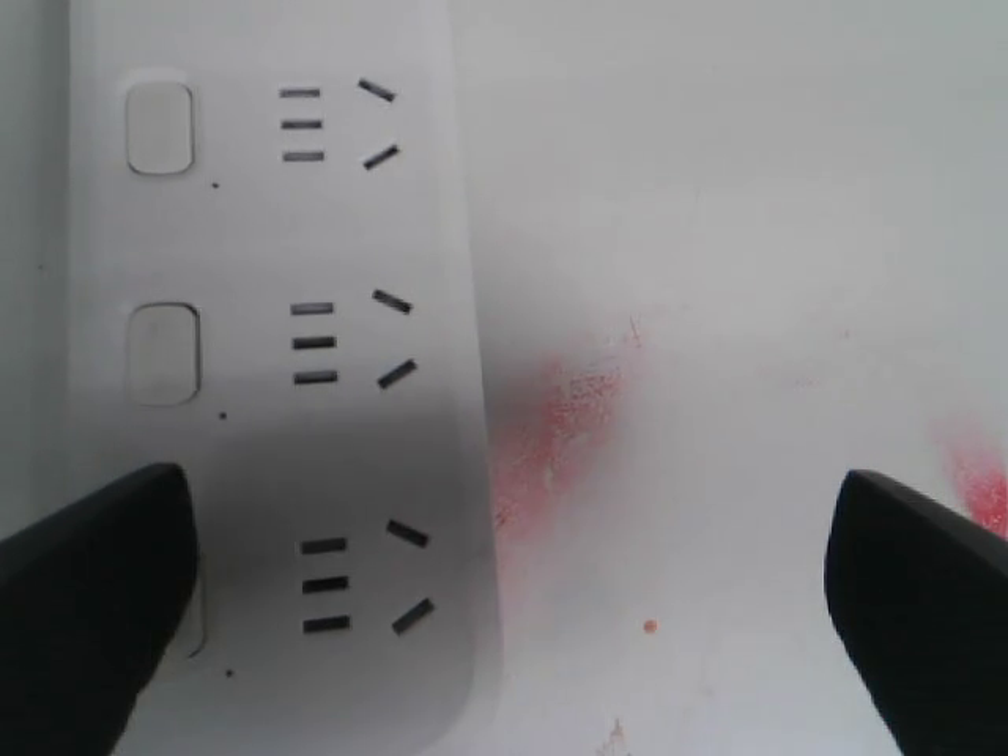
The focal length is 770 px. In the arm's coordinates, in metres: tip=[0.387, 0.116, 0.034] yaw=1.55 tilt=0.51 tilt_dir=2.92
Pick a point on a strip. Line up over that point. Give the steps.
Strip: pixel (426, 607)
Going straight down, the gripper lands at: (487, 544)
Gap right in the image ~ -0.012 m
Gap up in the image ~ -0.009 m
Image right, in the arm's axes = (cos(yaw), sin(yaw)) = (cos(1.55), sin(1.55)) = (0.021, 1.000)
Image up, in the arm's axes = (-sin(yaw), cos(yaw)) = (-1.000, 0.021)
Move = gap right * image right + gap up * image up = -0.012 * (0.021, 1.000) + (-0.009) * (-1.000, 0.021) = (0.009, -0.012) m
New position = tip + move = (0.387, 0.116) + (0.009, -0.012) = (0.396, 0.104) m
Length of the move = sqrt(0.009**2 + (-0.012)**2) = 0.015 m
Lined up before moving (within 0.02 m)? 0.015 < 0.02, so yes
